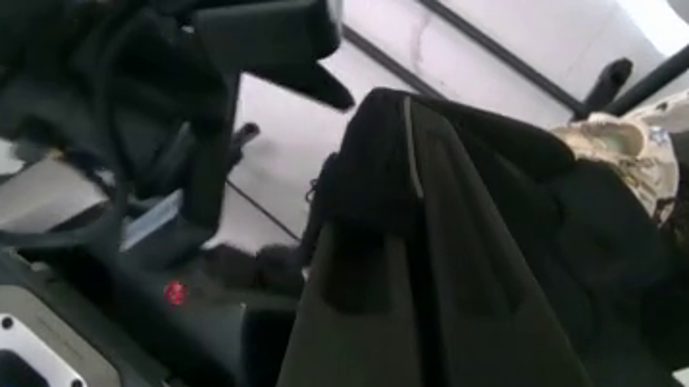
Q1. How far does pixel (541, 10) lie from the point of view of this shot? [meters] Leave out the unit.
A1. 1.090

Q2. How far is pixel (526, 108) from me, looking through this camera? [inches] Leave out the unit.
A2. 41.3

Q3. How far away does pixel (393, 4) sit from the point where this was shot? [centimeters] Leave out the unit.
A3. 106.5

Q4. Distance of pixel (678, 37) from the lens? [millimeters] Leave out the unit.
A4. 1109

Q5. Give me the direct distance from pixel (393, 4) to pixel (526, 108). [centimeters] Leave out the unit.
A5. 29.2

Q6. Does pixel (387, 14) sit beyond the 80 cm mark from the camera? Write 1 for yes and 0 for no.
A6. 1

